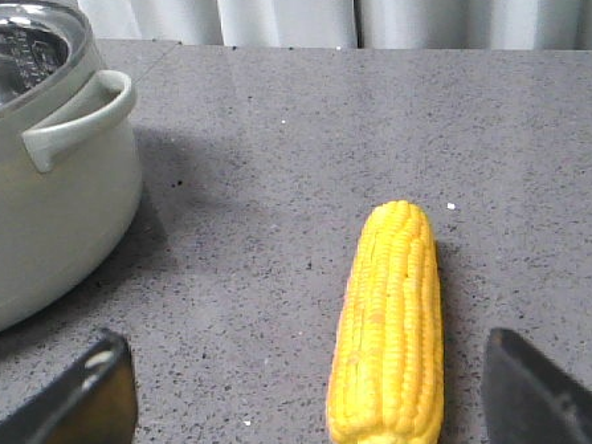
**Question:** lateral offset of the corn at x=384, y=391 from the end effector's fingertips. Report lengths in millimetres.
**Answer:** Roughly 34 mm to the right.

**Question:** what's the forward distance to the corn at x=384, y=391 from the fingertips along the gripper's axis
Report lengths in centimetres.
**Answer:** About 13 cm along the axis.

